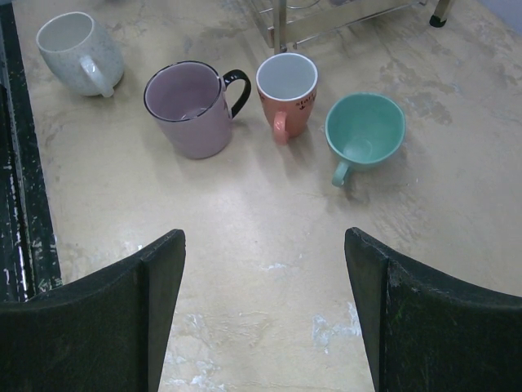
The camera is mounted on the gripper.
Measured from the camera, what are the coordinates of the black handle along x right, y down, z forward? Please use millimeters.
[-37, -145, 371]
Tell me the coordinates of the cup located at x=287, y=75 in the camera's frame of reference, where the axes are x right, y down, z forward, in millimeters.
[25, -147, 376]
